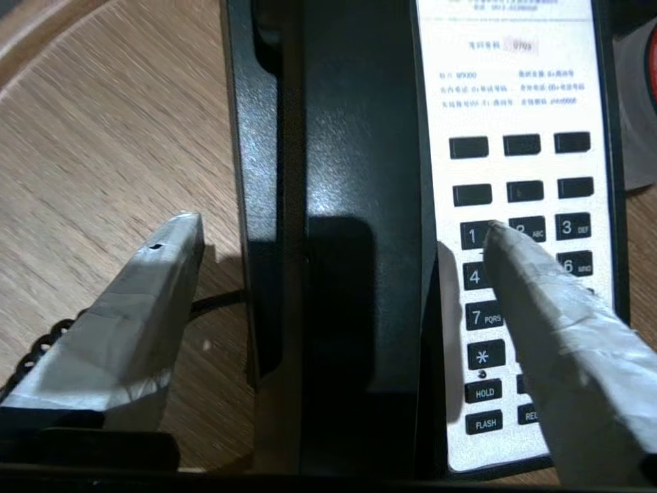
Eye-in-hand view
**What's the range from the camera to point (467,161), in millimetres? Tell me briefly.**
The camera is separated from point (467,161) by 173 mm.

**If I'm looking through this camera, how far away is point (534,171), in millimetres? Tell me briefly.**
The camera is separated from point (534,171) by 178 mm.

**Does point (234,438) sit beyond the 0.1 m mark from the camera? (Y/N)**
Y

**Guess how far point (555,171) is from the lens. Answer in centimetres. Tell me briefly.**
Point (555,171) appears at a camera distance of 17.9 cm.

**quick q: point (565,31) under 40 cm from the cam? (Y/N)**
Y

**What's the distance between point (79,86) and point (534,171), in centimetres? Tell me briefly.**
As the crow flies, point (79,86) to point (534,171) is 19.4 cm.

